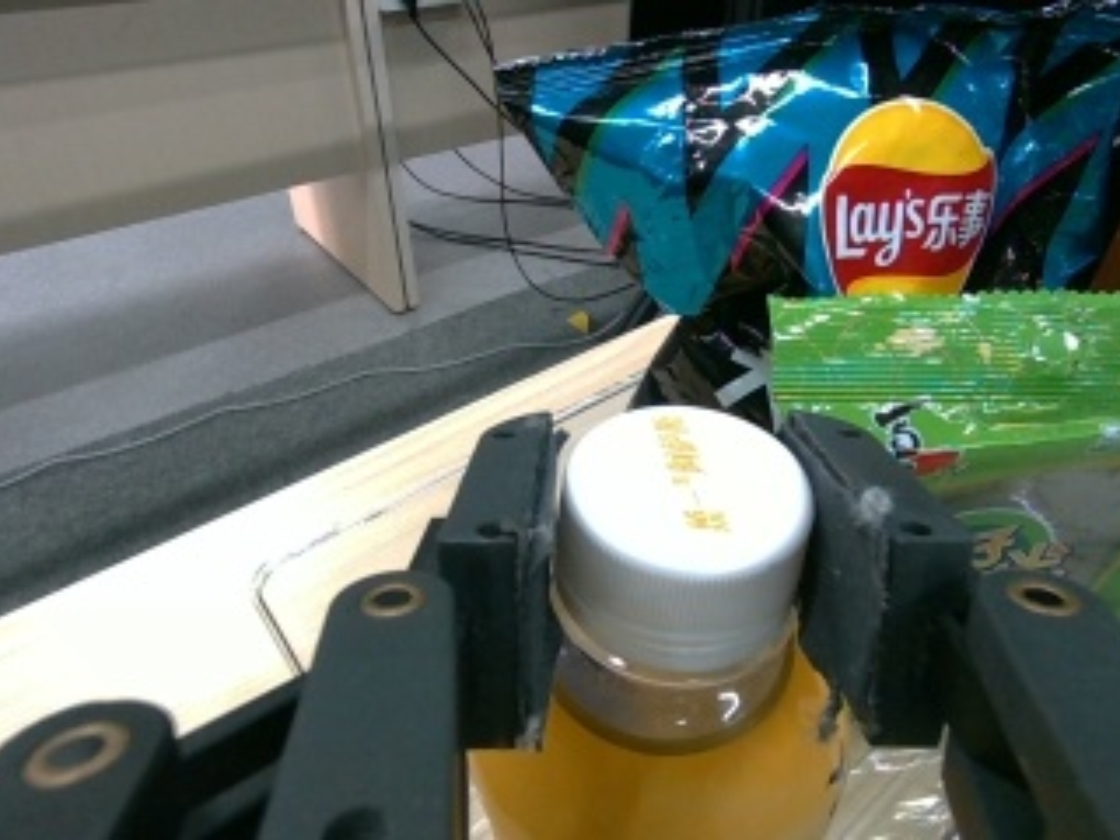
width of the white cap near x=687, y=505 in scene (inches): 0.9
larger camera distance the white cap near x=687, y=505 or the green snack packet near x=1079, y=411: green snack packet
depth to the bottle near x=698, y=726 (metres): 0.077
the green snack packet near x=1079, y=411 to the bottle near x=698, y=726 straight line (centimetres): 12.3
